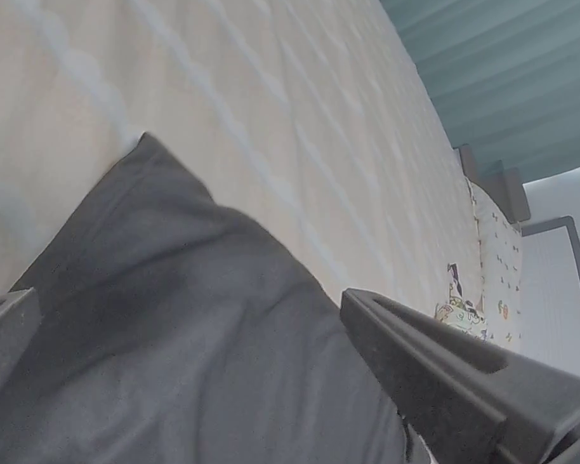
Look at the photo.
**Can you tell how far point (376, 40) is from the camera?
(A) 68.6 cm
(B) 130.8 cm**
A

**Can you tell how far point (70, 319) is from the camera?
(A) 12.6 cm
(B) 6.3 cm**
A

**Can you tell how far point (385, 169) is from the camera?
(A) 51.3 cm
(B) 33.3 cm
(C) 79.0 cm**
A

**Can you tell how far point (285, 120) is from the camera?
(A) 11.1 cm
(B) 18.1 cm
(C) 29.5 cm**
C

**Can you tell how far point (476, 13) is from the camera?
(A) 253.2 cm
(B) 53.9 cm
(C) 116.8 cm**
C

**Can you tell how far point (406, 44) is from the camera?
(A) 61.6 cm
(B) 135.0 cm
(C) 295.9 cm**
B

